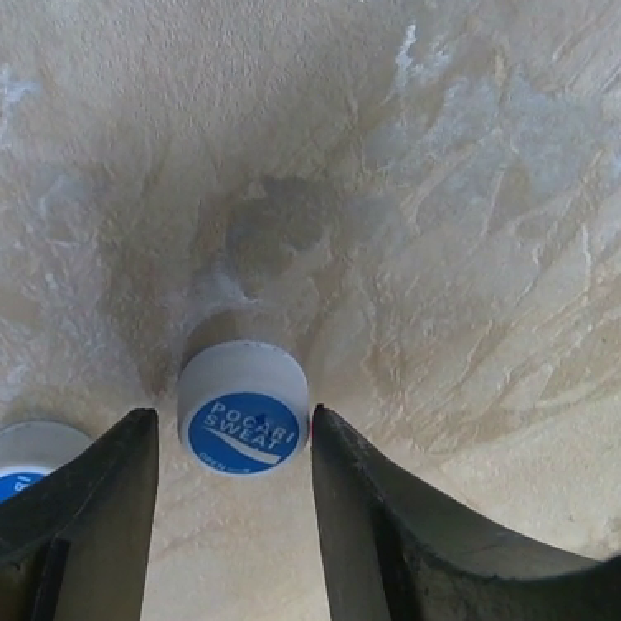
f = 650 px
Operator: Quick one: fingertip distance to the white-sided bottle cap at pixel (245, 388), in centimetres?
Robot: 1.8
Operator: The label at pixel (245, 431) sideways from the fingers: how far, in centimetres? Positive means left.
Robot: -0.3
